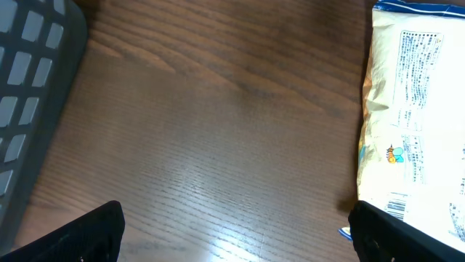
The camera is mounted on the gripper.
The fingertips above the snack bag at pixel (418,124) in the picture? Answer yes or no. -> no
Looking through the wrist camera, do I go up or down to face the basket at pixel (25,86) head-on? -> up
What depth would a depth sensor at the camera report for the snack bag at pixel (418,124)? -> 8.9 inches
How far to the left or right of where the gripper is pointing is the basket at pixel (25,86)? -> left by 6.8 inches
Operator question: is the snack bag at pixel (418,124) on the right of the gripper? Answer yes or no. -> yes
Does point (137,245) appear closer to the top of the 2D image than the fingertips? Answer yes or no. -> no
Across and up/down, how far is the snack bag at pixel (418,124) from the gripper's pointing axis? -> right by 7.0 inches, down by 0.8 inches
